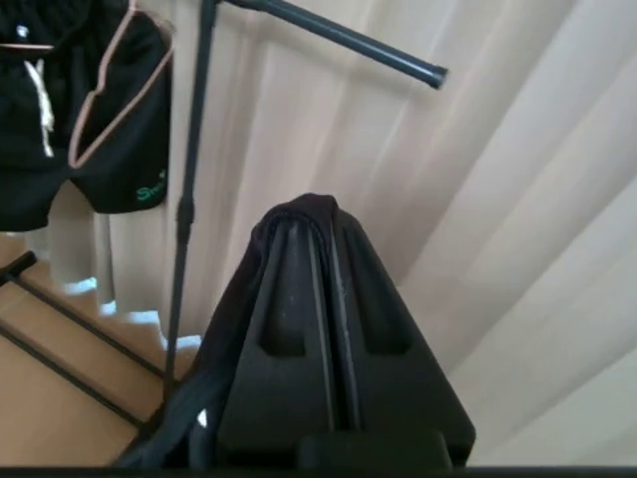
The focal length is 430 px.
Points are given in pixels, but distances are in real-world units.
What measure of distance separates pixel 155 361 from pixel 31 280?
21.41 inches

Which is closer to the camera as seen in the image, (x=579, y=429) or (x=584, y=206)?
(x=584, y=206)

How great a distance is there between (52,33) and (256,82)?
36.0 cm

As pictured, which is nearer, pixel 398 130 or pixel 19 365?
pixel 398 130

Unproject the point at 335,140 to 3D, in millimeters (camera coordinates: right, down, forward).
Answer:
(32, -192, 847)

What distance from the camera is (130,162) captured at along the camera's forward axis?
88.7cm

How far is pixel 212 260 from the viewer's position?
1.20m

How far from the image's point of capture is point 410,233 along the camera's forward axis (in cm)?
85.4

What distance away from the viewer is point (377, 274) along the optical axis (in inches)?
3.94

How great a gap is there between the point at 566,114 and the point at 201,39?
513 millimetres

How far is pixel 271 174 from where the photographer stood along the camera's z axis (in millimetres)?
905

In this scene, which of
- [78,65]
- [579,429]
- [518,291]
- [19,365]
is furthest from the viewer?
[19,365]

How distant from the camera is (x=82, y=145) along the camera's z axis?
81.4 cm

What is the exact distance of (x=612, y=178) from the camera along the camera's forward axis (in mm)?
656

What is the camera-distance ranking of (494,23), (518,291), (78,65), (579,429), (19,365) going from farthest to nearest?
1. (19,365)
2. (579,429)
3. (518,291)
4. (78,65)
5. (494,23)

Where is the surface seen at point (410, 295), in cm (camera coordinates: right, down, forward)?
(19.3, 11.9, 92.6)

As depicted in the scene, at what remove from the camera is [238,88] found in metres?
0.85

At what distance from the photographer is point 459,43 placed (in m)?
0.64

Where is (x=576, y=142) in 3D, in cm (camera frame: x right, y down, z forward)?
(37.1, -13.9, 64.8)

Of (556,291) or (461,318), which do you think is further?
(461,318)

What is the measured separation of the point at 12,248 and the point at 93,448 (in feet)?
2.65

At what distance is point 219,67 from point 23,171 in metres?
0.44

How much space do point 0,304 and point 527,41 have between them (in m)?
1.61
